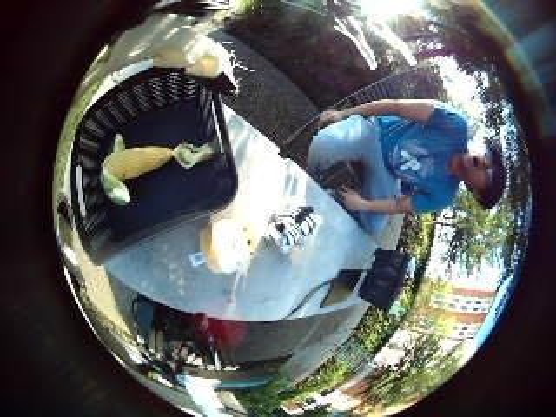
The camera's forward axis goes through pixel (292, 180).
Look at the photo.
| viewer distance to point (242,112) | 784 millimetres. |
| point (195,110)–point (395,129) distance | 846 millimetres. |
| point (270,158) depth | 379 millimetres. |
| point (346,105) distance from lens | 792 millimetres. |
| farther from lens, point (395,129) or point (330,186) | Point (330,186). |
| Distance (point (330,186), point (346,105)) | 690 millimetres. |
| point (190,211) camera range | 211 millimetres. |
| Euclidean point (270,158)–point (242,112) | 671 millimetres. |
